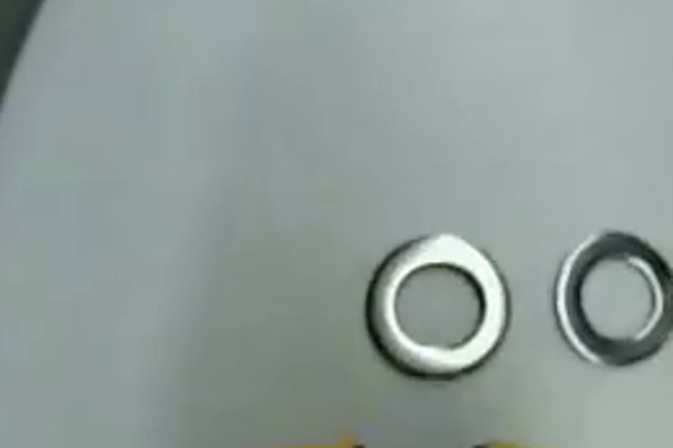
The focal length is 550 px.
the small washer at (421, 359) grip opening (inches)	1.4
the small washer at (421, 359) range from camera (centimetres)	13.0
